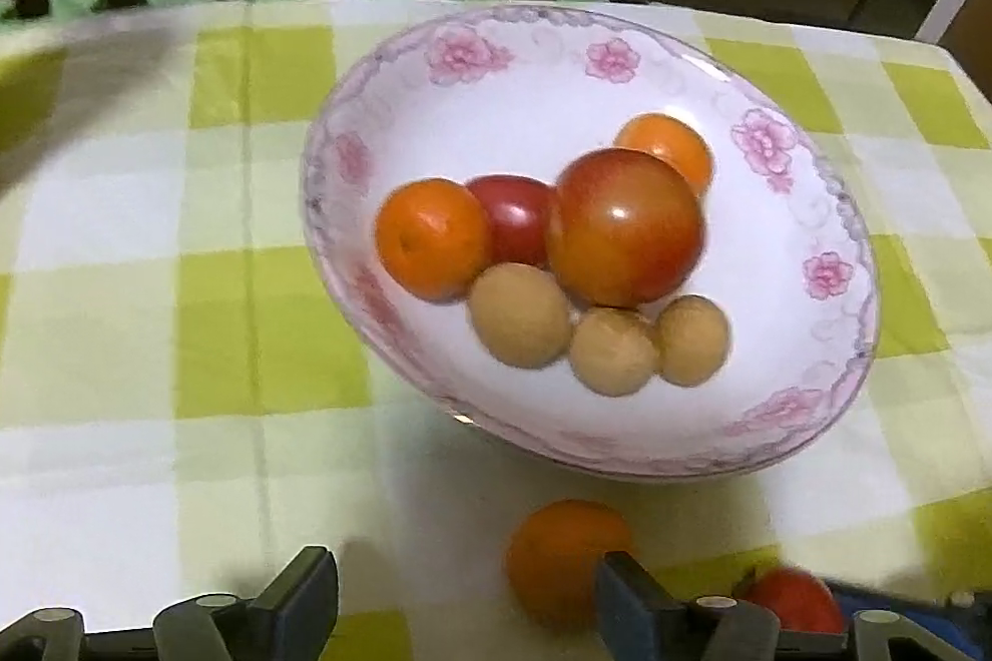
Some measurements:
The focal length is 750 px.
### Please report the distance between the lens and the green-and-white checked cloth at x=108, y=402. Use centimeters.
18.8

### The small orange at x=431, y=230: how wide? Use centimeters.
3.2

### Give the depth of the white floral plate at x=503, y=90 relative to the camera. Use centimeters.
24.9

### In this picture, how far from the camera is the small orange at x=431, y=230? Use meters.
0.191

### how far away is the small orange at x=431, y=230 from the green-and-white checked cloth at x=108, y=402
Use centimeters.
9.9

